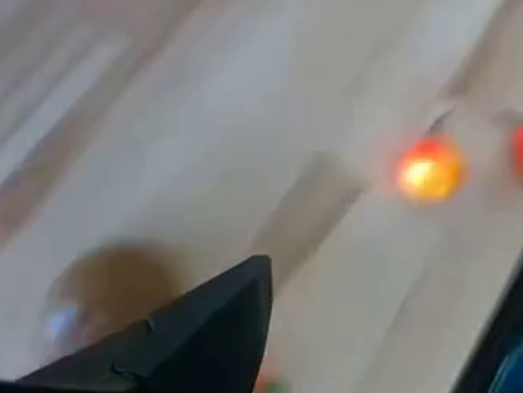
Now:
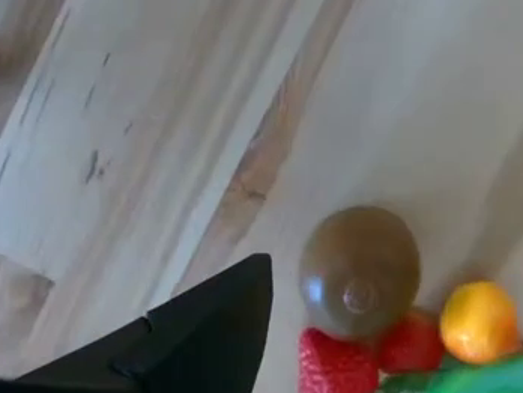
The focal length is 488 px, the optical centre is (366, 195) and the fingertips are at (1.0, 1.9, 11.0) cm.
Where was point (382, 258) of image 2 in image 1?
[137, 299]
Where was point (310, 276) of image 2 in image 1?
[59, 307]
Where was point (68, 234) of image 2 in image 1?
out of view
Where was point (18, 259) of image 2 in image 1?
out of view
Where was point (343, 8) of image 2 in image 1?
[134, 66]
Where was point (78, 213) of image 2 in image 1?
out of view
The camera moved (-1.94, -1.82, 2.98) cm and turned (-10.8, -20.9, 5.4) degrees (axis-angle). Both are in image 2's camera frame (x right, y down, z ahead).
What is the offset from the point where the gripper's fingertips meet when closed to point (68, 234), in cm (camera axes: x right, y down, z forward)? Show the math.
Match in image 1: out of view, so can't triangulate
Depth by eye ≈ 19.6 cm
Right of the camera = (x - centre x) * depth / focal length = (68 - 366) * 19.6 / 488 = -12.0 cm
Down from the camera = (y - centre y) * depth / focal length = (234 - 195) * 19.6 / 488 = 1.6 cm
Offset = (right, down, depth) - fingertips = (-12.0, 1.6, 19.6) - (1.0, 1.9, 11.0) = (-13.0, -0.3, 8.6) cm
If I closed now, would that point be between the fingertips? no
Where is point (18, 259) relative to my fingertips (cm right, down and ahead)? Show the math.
Match in image 1: out of view, so can't triangulate
Depth by eye ≈ 19.5 cm
Right of the camera ≈ -14.1 cm
Down from the camera ≈ 2.6 cm
Offset = (right, down, depth) - fingertips = (-14.1, 2.6, 19.5) - (1.0, 1.9, 11.0) = (-15.1, 0.7, 8.5) cm
If I closed now, would that point be between the fingertips? no
